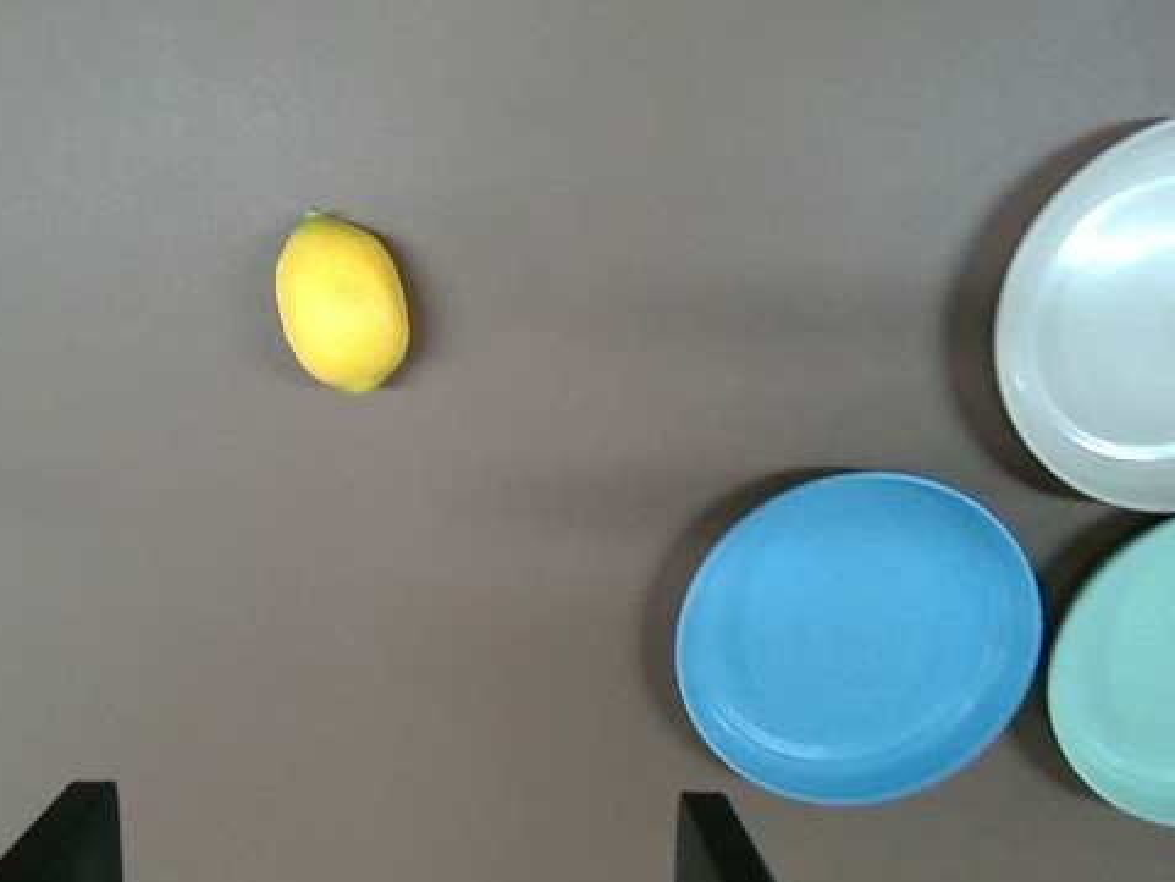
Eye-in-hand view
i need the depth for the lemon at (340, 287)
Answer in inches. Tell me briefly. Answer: The range from the camera to the lemon at (340, 287) is 17.7 inches.
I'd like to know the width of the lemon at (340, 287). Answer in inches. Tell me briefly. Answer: The lemon at (340, 287) has a width of 2.4 inches.
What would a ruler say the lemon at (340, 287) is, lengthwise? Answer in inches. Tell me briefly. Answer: Measured end to end, the lemon at (340, 287) is approximately 3.5 inches.
